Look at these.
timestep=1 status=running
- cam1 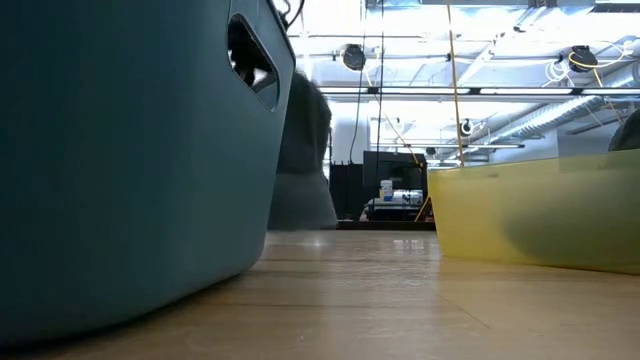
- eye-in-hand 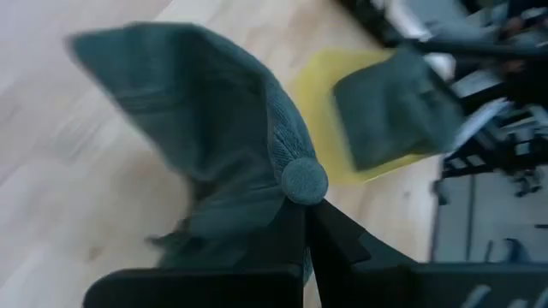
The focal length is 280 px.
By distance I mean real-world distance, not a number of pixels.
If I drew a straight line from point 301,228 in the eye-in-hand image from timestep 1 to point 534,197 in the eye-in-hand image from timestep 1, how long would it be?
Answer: 3.923 m.
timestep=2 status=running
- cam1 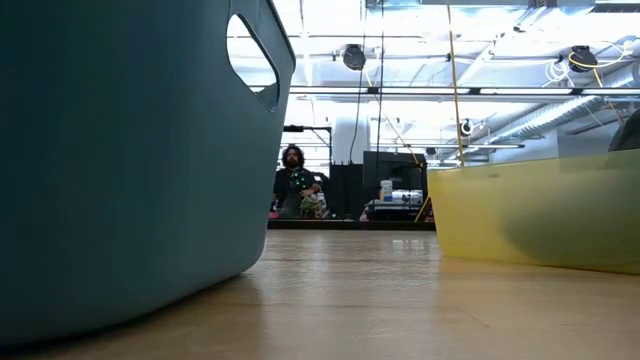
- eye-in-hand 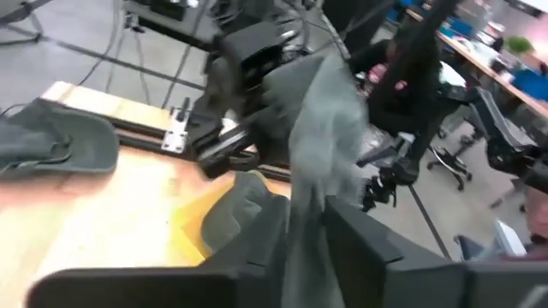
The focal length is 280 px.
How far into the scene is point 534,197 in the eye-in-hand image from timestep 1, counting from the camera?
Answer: 2.884 m.
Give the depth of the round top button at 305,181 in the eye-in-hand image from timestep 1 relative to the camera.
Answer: 0.097 m.
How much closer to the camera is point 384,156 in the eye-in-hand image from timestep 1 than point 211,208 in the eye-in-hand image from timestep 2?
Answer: 0.201 m.
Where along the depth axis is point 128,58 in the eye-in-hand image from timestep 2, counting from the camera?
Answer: 2.375 m.
